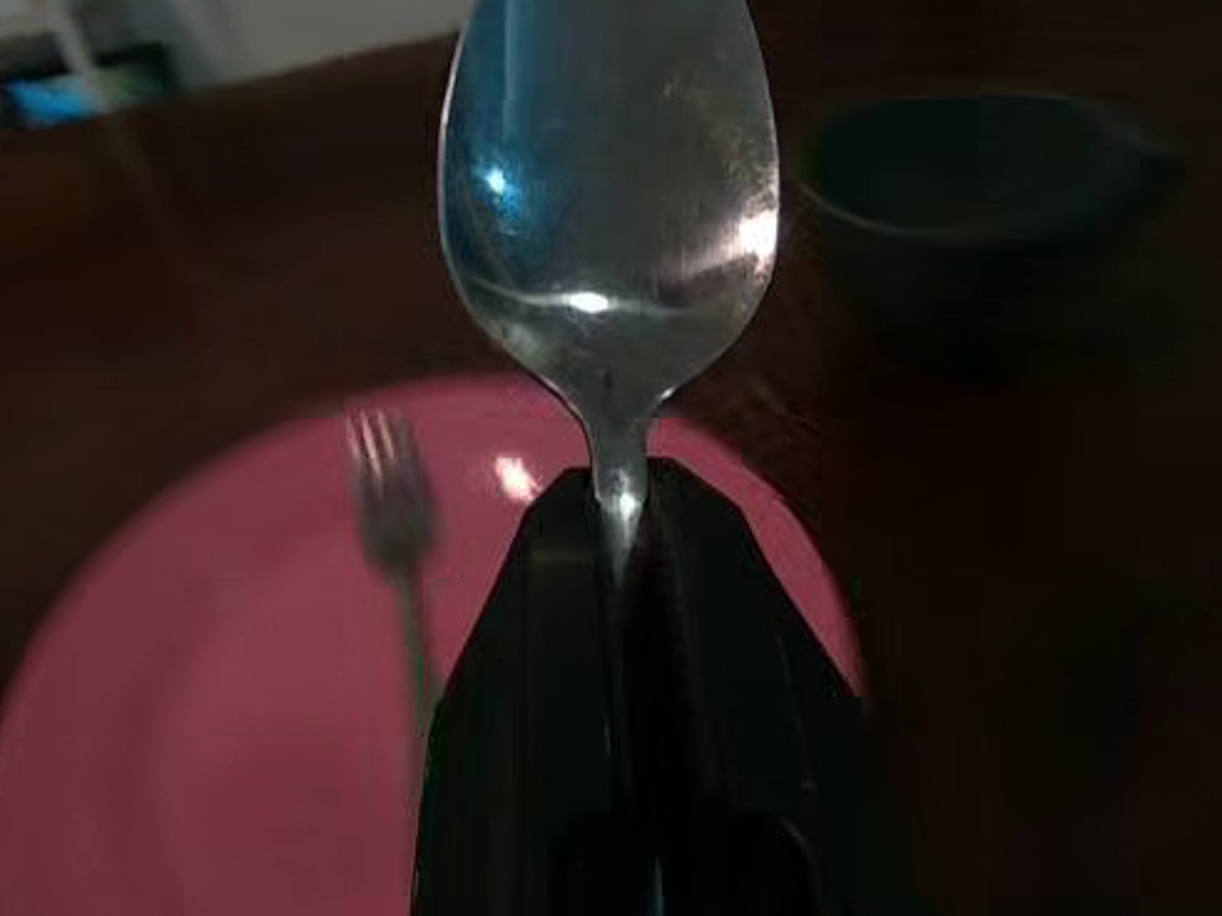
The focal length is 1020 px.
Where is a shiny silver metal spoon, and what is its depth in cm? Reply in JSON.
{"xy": [608, 155], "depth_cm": 12.3}
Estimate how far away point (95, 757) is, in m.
0.233
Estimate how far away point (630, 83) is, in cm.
12.4
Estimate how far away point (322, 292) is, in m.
0.429
